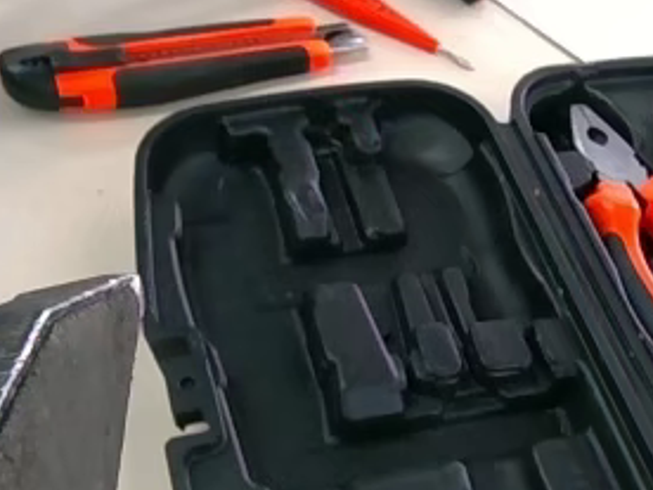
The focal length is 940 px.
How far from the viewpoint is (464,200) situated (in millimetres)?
343

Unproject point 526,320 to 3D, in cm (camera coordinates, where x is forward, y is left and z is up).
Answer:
(30.5, -6.6, -2.5)

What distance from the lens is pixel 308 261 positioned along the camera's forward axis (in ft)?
1.062

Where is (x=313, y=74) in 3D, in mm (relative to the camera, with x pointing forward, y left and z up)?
(403, 5, 72)

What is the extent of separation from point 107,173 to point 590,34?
8.63 inches

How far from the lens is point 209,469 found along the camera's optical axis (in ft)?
0.860

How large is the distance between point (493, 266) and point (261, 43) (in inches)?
5.66

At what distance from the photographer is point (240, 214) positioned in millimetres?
334

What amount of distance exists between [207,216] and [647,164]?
166 millimetres

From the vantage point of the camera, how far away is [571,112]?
0.366 m

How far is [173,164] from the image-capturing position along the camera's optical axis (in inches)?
13.47

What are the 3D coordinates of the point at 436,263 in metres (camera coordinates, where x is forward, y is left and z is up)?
(0.324, -0.038, -0.007)

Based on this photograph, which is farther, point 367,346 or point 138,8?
point 138,8

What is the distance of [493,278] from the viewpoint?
0.319m

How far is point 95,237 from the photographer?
34.0 centimetres

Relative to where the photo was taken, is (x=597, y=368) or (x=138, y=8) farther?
(x=138, y=8)

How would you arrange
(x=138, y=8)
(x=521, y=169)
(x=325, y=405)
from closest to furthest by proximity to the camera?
(x=325, y=405), (x=521, y=169), (x=138, y=8)

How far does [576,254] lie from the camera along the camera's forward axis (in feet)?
1.035

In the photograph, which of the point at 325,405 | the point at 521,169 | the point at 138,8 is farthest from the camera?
the point at 138,8

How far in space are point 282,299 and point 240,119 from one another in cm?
7.8

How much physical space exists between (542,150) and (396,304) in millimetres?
87

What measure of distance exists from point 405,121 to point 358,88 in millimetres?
24

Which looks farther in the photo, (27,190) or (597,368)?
(27,190)
